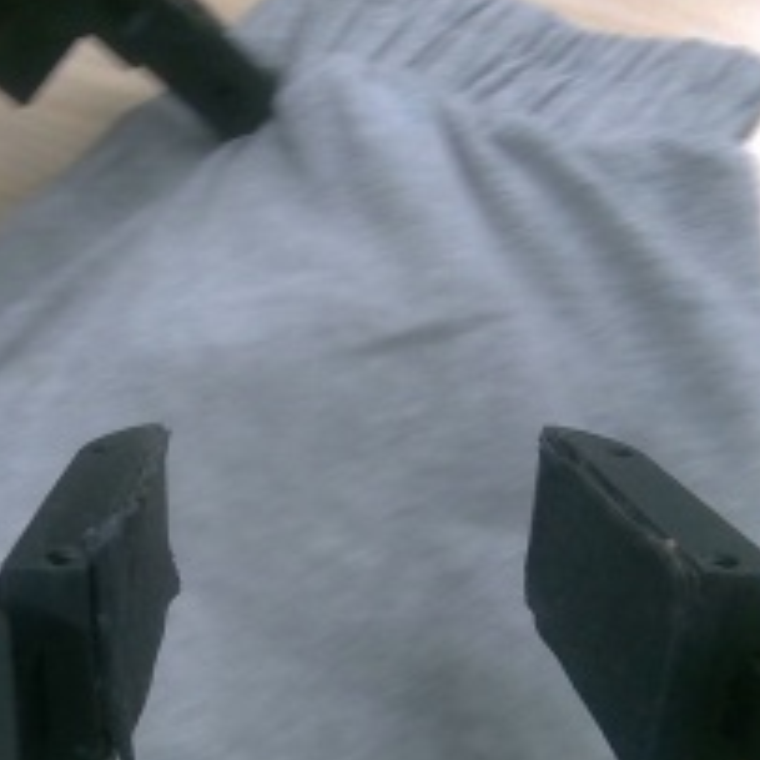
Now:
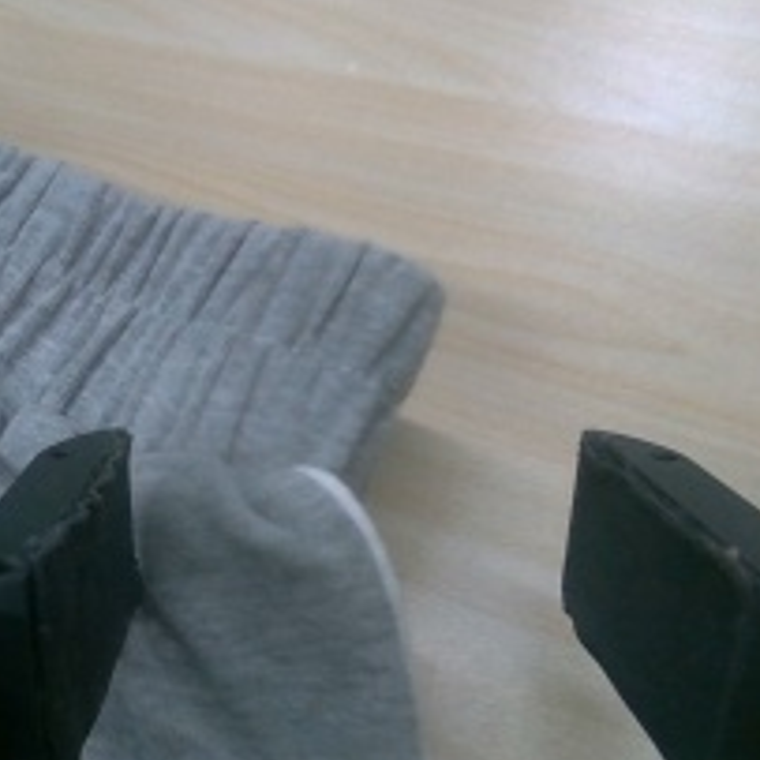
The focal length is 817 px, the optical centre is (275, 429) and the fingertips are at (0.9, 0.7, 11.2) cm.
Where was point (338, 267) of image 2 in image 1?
[722, 59]
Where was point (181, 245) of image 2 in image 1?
[606, 46]
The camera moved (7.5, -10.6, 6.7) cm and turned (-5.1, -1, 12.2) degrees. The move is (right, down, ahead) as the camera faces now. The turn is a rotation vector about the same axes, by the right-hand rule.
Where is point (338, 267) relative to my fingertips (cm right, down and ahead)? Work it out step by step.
Match in image 1: (722, 59)
Lens distortion: small
Corrected for the turn = (722, 59) rotated by (5.1, 1, -12.2) degrees = (662, -131)
Parallax in y = -131 - 267 = -398 px
Pixels from centre = -131 - 429 = -560 px
Depth = (focal length * move down - pixels from centre * move ahead) / parallax = (817 * (-10.6) - (-560) * 6.7) / (-398) = (-8660.2 - (-3752)) / (-398) = -4908.2 / (-398) = 12.3 cm
Right of the camera = (x - centre x) * depth / focal length = (338 - 275) * 12.3 / 817 = 0.9 cm
Down from the camera = (y - centre y) * depth / focal length = (267 - 429) * 12.3 / 817 = -2.4 cm
Offset = (right, down, depth) - fingertips = (0.9, -2.4, 12.3) - (0.9, 0.7, 11.2) = (0.0, -3.1, 1.1) cm
Between the fingers? no
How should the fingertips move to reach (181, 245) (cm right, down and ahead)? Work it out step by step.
Match in image 1: (606, 46)
Lens distortion: small
Corrected for the turn = (606, 46) rotated by (5.1, 1, -12.2) degrees = (538, -117)
Parallax in y = -117 - 245 = -362 px
Pixels from centre = -117 - 429 = -546 px
Depth = (focal length * move down - pixels from centre * move ahead) / parallax = (817 * (-10.6) - (-546) * 6.7) / (-362) = (-8660.2 - (-3658.2)) / (-362) = -5002 / (-362) = 13.8 cm
Right of the camera = (x - centre x) * depth / focal length = (181 - 275) * 13.8 / 817 = -1.6 cm
Down from the camera = (y - centre y) * depth / focal length = (245 - 429) * 13.8 / 817 = -3.1 cm
Offset = (right, down, depth) - fingertips = (-1.6, -3.1, 13.8) - (0.9, 0.7, 11.2) = (-2.5, -3.8, 2.6) cm
Between the fingers? no
